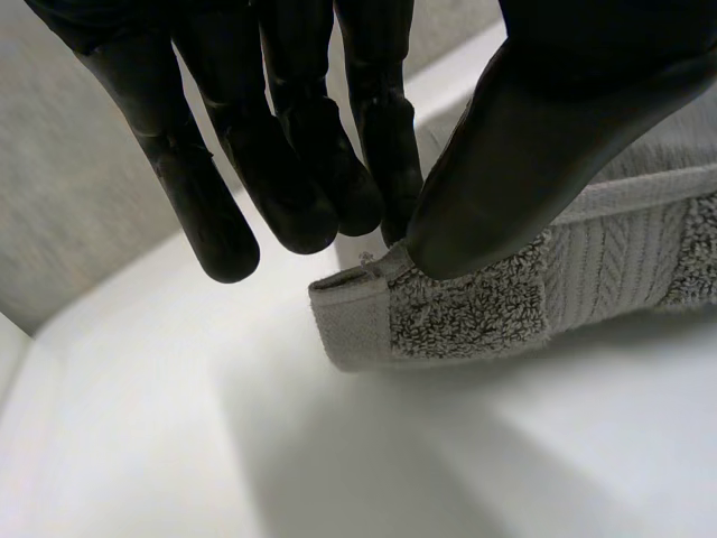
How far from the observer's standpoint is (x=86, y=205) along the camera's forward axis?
1.790ft

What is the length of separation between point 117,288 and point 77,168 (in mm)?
154

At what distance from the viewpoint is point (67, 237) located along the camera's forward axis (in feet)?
1.792

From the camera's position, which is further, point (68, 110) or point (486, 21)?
point (486, 21)

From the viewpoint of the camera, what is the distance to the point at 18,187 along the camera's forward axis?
0.510 m

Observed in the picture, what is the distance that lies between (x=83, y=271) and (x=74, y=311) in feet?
0.182

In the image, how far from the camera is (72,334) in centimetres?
47.1

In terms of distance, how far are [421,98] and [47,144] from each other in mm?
472

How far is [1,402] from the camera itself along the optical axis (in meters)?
0.418

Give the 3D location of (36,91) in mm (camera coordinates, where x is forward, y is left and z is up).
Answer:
(492, 365, 205)

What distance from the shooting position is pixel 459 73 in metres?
0.621

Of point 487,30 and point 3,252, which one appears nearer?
point 3,252

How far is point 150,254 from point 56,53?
24.9 cm

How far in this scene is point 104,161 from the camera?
1.775 feet

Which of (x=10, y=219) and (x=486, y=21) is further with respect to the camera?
(x=486, y=21)

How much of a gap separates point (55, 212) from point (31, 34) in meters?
0.196

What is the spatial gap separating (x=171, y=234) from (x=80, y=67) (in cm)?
21.9

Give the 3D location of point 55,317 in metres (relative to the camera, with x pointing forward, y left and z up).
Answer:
(0.551, 0.384, -0.057)

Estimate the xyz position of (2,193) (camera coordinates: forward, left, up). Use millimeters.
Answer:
(505, 413, 92)

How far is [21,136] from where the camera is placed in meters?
0.498

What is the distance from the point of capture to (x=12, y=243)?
1.715 ft
